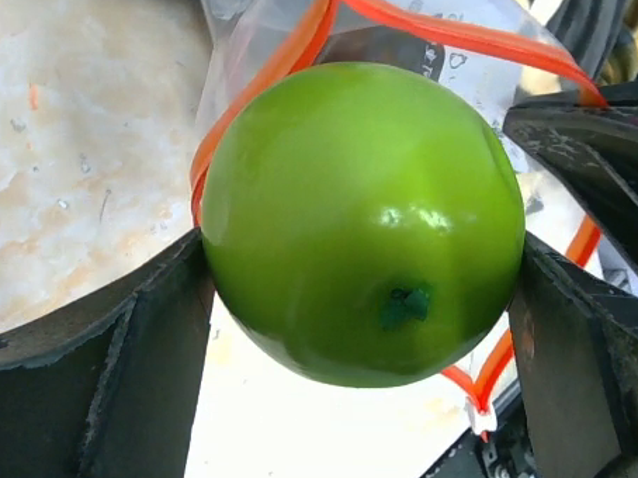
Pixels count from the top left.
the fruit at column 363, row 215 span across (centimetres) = 7
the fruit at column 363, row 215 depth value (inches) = 4
